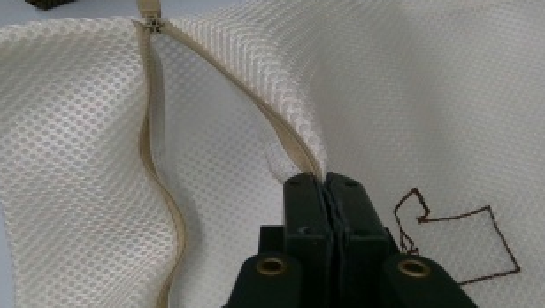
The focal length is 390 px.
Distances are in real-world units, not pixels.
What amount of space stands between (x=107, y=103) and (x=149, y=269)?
0.073 metres

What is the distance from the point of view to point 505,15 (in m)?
0.258

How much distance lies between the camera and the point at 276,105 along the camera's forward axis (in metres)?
0.131

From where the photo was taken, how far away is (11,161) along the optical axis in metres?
0.142

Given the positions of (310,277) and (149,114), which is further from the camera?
(149,114)

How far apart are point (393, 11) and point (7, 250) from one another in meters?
0.277

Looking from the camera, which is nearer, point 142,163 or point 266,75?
point 266,75

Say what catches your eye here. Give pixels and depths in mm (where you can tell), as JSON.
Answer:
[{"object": "brown stitched square", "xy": [455, 241], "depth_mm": 192}, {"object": "mesh bag", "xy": [526, 96]}]

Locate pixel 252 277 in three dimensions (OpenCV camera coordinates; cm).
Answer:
(-0.4, 2.2, 6.6)

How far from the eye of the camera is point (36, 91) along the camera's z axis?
139mm

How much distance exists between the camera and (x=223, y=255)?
0.170 meters

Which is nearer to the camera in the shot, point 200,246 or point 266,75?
point 266,75

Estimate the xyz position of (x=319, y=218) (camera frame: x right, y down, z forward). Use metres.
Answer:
(0.010, 0.014, 0.082)

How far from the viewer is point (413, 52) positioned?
245mm

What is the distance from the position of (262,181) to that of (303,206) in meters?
0.079

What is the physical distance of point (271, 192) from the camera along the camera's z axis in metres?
0.166

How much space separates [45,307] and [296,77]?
0.454 feet

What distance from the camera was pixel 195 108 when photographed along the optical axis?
164mm
